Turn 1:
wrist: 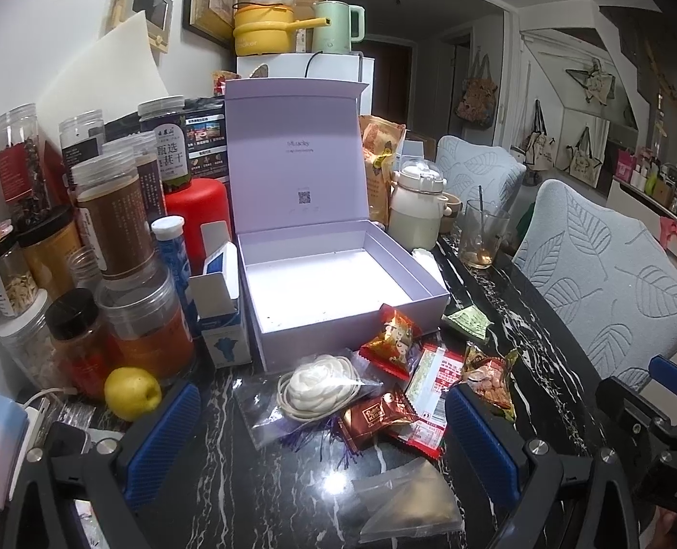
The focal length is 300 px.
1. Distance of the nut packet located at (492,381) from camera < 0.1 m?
no
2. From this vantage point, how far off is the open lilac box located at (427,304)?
0.327 m
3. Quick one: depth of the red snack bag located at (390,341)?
0.258 m
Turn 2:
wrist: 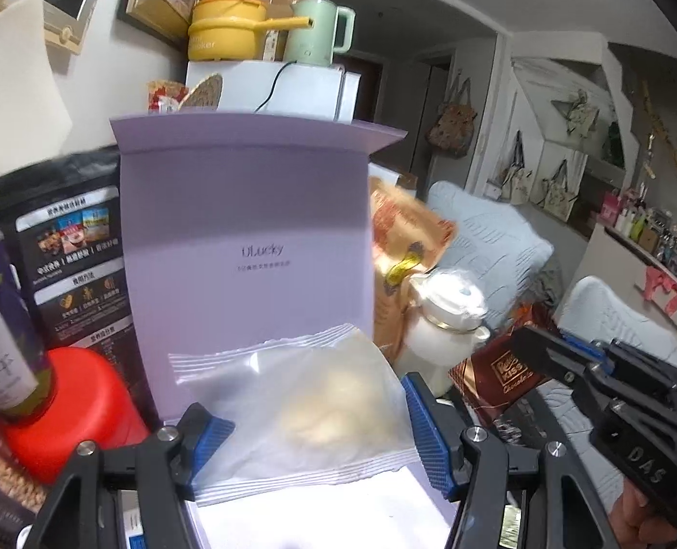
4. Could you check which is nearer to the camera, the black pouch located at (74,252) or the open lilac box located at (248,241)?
the black pouch
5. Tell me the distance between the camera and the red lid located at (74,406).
0.103 m
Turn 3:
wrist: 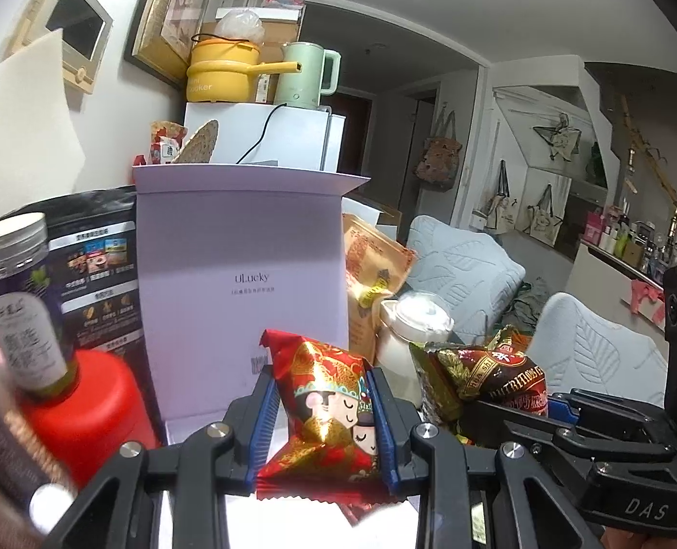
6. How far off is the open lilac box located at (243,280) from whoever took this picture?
0.278 m
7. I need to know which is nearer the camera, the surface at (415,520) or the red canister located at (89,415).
the red canister located at (89,415)
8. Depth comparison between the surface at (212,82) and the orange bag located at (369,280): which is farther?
the surface at (212,82)
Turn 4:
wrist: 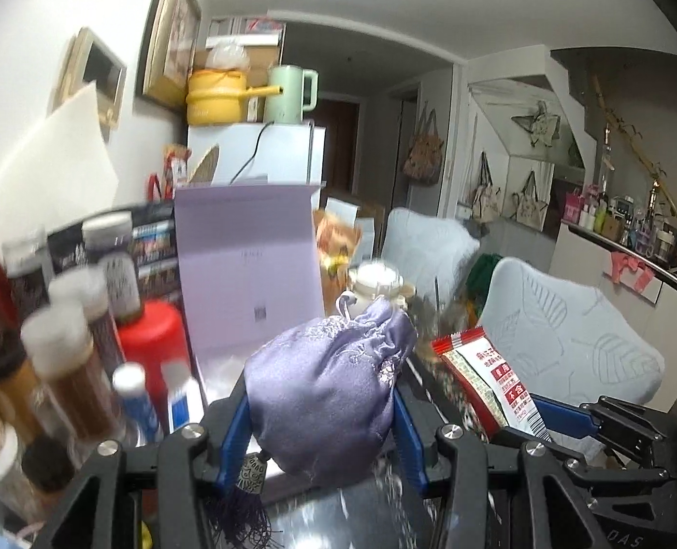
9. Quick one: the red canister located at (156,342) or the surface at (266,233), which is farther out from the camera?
the surface at (266,233)
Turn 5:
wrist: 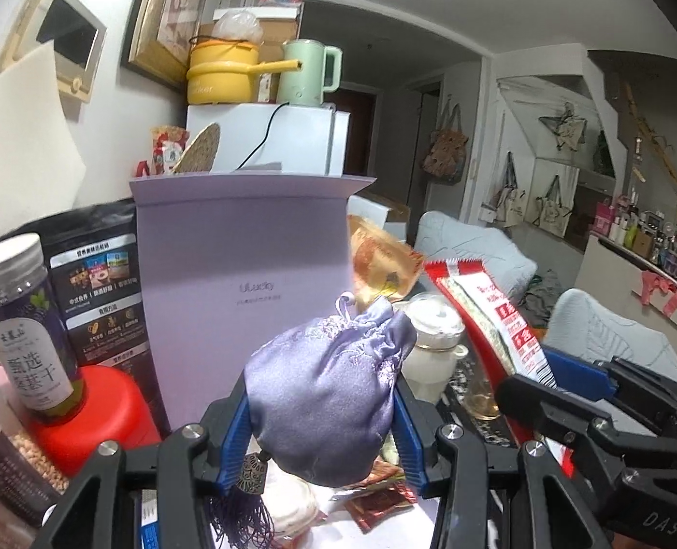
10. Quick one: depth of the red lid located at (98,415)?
0.134 m
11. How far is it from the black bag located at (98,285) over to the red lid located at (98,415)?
0.114 m
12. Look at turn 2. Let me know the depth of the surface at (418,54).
2.378 m
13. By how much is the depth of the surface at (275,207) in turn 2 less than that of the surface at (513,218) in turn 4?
1.979 m
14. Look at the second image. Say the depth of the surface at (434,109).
2.501 m
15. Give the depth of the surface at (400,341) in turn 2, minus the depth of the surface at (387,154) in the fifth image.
-3.091 m
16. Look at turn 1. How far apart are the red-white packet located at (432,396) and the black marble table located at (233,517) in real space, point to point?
0.213 m
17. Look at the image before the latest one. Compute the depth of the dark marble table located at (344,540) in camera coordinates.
0.212 m
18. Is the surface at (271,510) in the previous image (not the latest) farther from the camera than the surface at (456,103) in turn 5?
no
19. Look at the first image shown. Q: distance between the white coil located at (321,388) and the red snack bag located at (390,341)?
0.076 m
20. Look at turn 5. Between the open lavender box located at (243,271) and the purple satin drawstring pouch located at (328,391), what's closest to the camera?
the purple satin drawstring pouch
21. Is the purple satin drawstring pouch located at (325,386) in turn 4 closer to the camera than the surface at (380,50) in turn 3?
yes
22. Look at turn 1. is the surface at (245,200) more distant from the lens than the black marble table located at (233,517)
yes
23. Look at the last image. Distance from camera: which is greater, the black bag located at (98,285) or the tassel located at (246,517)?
the black bag
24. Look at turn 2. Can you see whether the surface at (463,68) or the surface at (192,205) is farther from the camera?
the surface at (463,68)
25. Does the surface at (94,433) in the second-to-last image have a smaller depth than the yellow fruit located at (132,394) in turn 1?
yes
